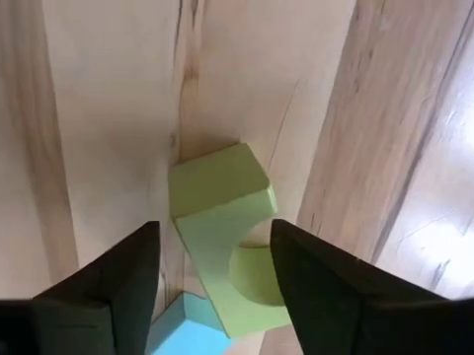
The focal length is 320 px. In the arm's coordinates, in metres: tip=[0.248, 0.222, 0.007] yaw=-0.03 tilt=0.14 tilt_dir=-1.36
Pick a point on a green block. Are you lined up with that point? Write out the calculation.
Green block: pixel (223, 237)
Going straight down, the gripper lands at: (221, 232)
Offset right in the image: about -0.001 m
Offset up in the image: about 0.008 m
Image right, in the arm's axes = (cos(yaw), sin(yaw)) = (cos(-0.03), sin(-0.03)) = (1.000, -0.030)
Image up, in the arm's axes = (-sin(yaw), cos(yaw)) = (0.030, 1.000)
Move = offset right * image right + offset up * image up = -0.001 * (1.000, -0.030) + 0.008 * (0.030, 1.000) = (-0.001, 0.008) m
New position = tip + move = (0.248, 0.222) + (-0.001, 0.008) = (0.247, 0.230) m
Length of the move = sqrt((-0.001)^2 + 0.008^2) = 0.008 m
Lined up (within 0.02 m)? 0.008 < 0.02, so yes
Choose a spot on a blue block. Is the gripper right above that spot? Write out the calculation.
Blue block: pixel (189, 325)
Going straight down, the gripper lands at: (221, 232)
Offset right in the image: about -0.010 m
Offset up in the image: about -0.054 m
Image right, in the arm's axes = (cos(yaw), sin(yaw)) = (cos(-0.03), sin(-0.03)) = (1.000, -0.030)
Image up, in the arm's axes = (-sin(yaw), cos(yaw)) = (0.030, 1.000)
Move = offset right * image right + offset up * image up = -0.010 * (1.000, -0.030) + (-0.054) * (0.030, 1.000) = (-0.012, -0.054) m
New position = tip + move = (0.248, 0.222) + (-0.012, -0.054) = (0.236, 0.168) m
Length of the move = sqrt((-0.012)^2 + (-0.054)^2) = 0.055 m
Lined up (within 0.02 m)? 0.055 >= 0.02, so no
